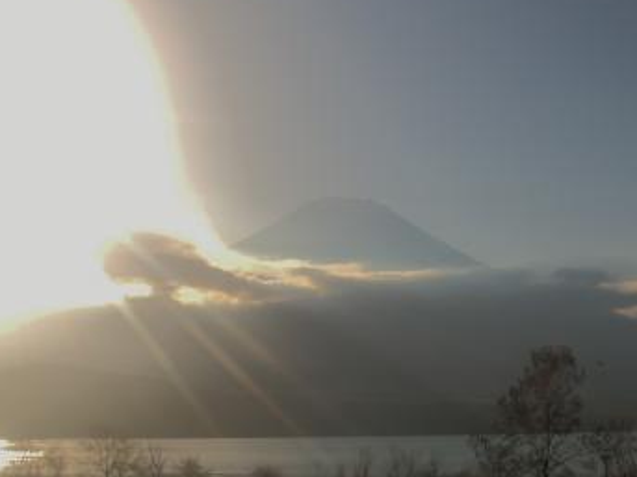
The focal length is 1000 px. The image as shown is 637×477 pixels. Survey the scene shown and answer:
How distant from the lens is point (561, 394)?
34770 millimetres

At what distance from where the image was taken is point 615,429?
46565mm

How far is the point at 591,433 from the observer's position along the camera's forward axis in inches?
1593

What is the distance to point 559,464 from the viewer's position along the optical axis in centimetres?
3450

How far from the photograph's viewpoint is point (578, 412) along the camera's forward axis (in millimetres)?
35229

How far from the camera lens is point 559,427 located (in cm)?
3430

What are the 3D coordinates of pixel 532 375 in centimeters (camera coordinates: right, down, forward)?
(755, 486, 3488)

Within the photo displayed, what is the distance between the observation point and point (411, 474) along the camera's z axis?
50253 millimetres

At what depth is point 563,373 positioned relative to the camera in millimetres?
34854

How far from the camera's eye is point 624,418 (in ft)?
169

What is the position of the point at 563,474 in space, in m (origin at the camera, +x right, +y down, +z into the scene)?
(10.10, 9.71, 40.51)
